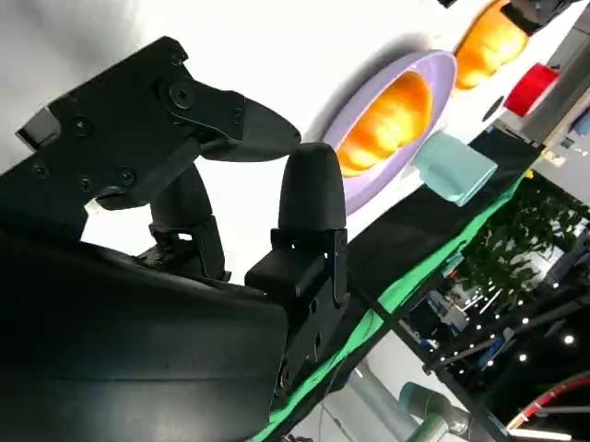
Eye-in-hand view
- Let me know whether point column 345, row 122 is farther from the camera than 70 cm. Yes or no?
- no
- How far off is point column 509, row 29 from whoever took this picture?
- about 34.6 cm
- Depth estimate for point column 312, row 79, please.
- about 24.3 cm
